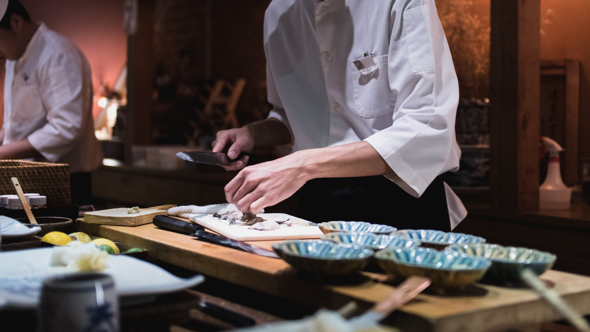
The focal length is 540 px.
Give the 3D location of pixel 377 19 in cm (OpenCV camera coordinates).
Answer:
(24, -43, 160)

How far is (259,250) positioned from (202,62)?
5644 mm

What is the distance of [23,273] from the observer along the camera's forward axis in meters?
0.87

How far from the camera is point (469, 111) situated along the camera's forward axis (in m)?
3.03

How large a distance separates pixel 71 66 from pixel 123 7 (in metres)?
2.98

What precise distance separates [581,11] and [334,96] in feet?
6.70

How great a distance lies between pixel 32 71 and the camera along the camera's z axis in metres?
2.90

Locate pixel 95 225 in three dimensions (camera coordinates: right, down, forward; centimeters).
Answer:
(-56, 17, 152)

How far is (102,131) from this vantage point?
6.42 m

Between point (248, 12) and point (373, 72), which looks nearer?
point (373, 72)

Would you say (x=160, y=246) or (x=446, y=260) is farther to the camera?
(x=160, y=246)

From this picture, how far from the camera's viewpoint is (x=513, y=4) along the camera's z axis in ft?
8.23

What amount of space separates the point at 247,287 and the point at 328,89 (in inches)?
34.0

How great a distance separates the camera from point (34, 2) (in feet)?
11.7

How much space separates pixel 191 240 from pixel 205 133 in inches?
162

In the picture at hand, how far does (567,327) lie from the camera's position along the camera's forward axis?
181cm

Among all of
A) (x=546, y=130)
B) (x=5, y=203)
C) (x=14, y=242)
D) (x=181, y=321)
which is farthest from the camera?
(x=546, y=130)

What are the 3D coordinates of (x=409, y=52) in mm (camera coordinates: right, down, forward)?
(311, -308, 1475)

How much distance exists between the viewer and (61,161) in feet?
9.53

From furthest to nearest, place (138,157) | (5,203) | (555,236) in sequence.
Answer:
1. (138,157)
2. (555,236)
3. (5,203)

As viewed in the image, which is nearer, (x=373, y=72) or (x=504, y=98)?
(x=373, y=72)

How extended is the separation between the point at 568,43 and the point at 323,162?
232cm

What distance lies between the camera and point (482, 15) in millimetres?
3406
